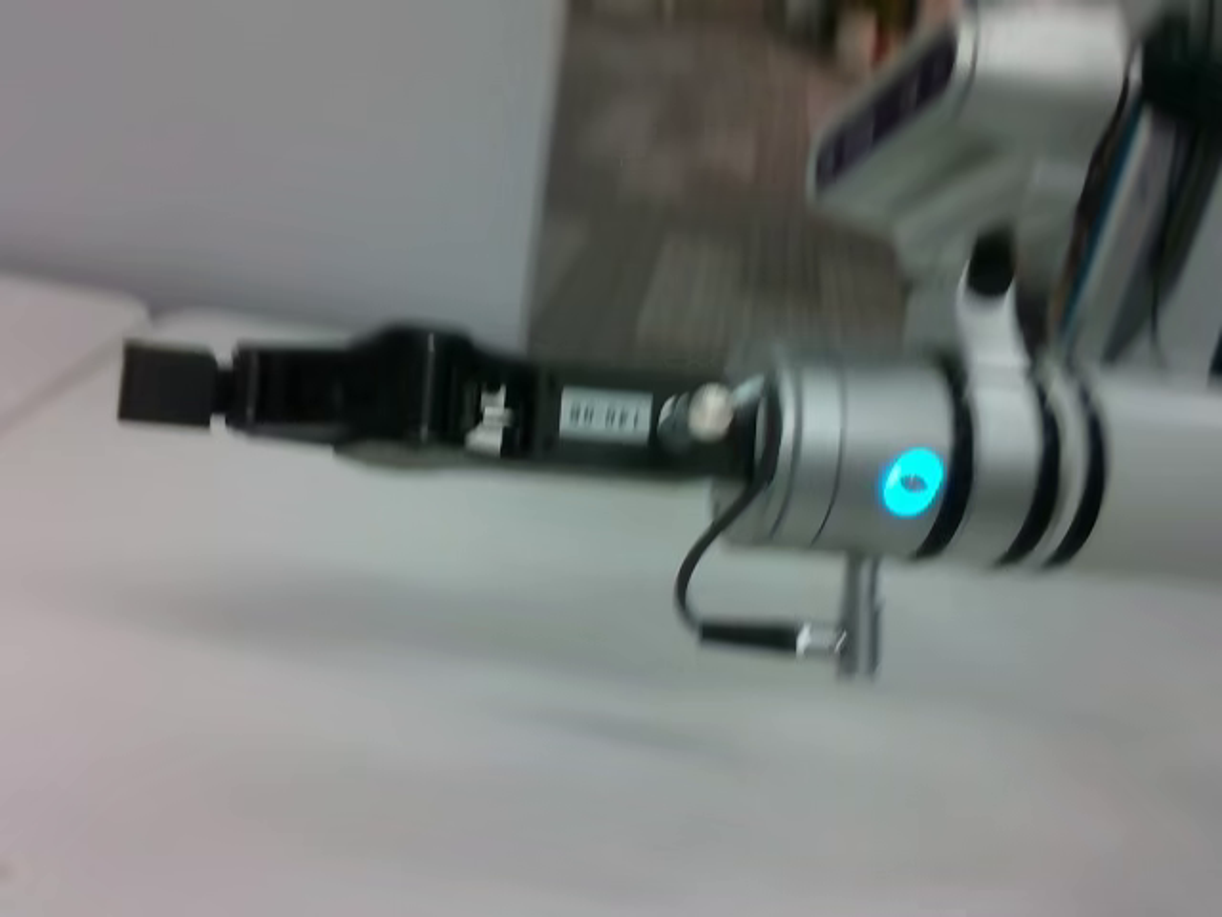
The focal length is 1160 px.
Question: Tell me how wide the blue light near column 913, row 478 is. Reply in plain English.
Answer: Width-wise, the blue light near column 913, row 478 comes in at 1.7 centimeters.

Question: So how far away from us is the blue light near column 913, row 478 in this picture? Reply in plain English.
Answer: Looking through the camera, the blue light near column 913, row 478 is about 28.0 centimeters away.

